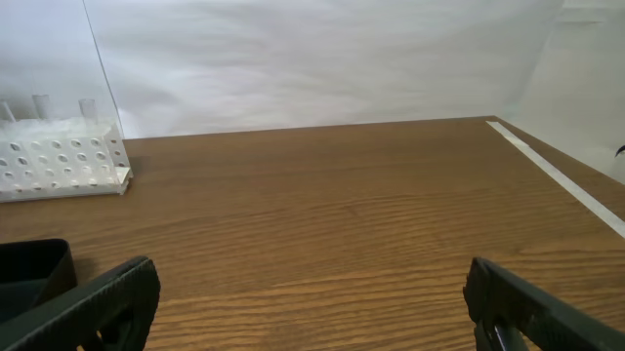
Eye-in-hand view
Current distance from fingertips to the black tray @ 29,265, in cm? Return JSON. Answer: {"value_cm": 34.0}
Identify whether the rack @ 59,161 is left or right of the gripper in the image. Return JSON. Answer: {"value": "left"}
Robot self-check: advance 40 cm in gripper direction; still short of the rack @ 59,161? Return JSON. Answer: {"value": false}
